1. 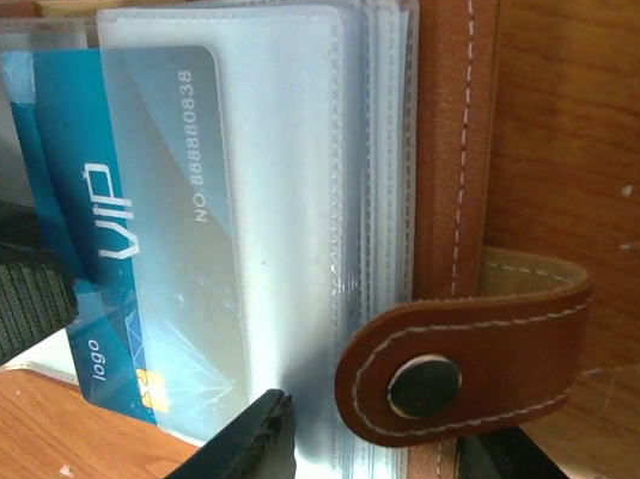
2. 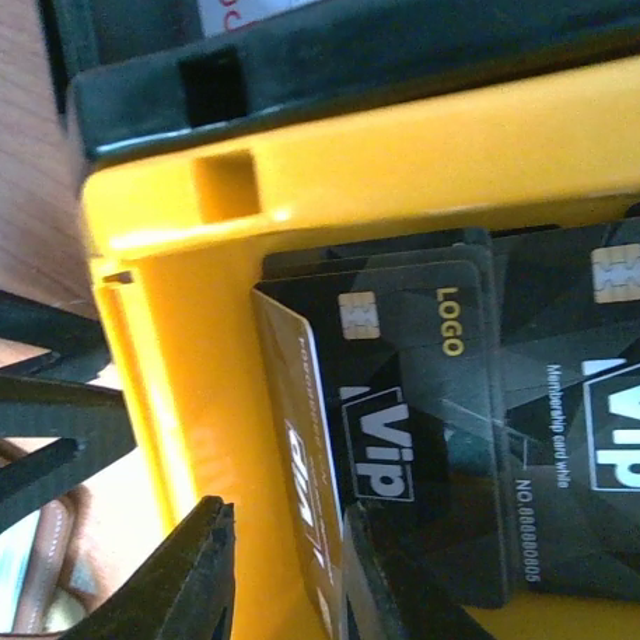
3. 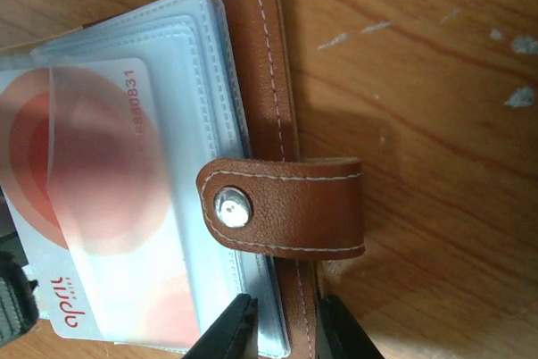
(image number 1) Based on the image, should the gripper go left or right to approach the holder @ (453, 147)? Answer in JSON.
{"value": "right"}
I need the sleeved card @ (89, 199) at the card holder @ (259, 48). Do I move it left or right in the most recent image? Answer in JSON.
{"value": "right"}
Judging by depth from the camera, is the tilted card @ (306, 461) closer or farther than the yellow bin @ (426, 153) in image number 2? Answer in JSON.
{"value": "farther"}
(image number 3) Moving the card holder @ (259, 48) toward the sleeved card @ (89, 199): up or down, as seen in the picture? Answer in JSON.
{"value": "down"}
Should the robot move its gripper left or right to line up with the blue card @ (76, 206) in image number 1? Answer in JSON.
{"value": "left"}
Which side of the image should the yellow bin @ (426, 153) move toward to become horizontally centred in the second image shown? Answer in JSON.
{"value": "left"}
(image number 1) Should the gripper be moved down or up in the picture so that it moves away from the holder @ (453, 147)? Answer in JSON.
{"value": "down"}
